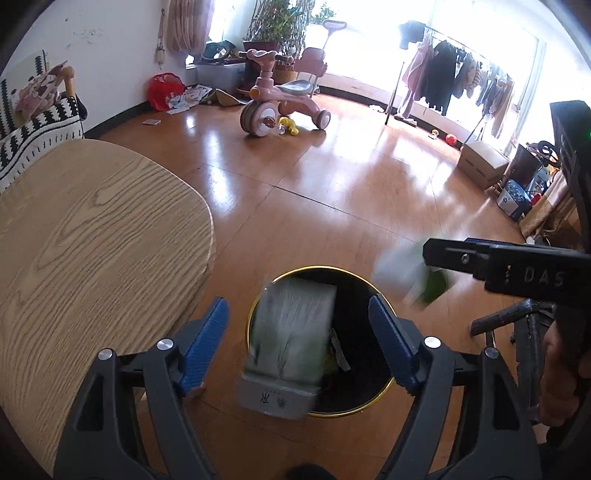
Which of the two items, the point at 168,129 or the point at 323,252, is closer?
the point at 323,252

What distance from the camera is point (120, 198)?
162 mm

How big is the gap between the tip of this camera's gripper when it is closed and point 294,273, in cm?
23.8

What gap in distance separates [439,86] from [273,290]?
88.21 inches

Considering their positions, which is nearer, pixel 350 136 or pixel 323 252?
pixel 323 252

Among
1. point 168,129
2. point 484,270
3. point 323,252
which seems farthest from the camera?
point 168,129

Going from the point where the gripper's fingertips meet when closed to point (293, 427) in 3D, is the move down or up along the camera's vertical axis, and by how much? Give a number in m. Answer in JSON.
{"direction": "down", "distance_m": 0.391}

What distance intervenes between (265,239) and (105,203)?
0.590 m

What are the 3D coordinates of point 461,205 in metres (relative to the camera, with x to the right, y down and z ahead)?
(1.084, -0.224, 1.191)

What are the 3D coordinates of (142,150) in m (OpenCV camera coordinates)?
(-0.892, -0.517, 1.027)

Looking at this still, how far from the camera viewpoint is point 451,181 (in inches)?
55.30

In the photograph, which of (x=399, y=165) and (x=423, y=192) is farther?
(x=399, y=165)

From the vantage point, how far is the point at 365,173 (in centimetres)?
115.2

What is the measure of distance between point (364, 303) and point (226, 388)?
36.5 centimetres

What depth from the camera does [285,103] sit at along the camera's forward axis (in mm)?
1438

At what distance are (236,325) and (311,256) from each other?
0.324 meters

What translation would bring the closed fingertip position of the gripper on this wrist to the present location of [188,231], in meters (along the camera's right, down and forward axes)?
(-0.078, -0.040, 0.021)

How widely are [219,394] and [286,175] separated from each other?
89.3 centimetres

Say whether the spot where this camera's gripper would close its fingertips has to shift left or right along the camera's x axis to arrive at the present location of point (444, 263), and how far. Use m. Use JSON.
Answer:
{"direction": "right", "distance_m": 0.095}

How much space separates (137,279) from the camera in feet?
0.390

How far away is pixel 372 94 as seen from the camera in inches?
91.38

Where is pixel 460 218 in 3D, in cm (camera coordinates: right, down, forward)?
(96.6, -12.5, 107.8)

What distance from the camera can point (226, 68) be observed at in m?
1.601

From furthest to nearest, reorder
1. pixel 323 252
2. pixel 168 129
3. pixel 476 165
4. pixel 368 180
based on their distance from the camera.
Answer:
1. pixel 476 165
2. pixel 168 129
3. pixel 368 180
4. pixel 323 252

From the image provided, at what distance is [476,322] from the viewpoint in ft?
1.929

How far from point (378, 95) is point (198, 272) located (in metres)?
3.055

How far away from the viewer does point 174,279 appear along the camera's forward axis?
4.94 inches
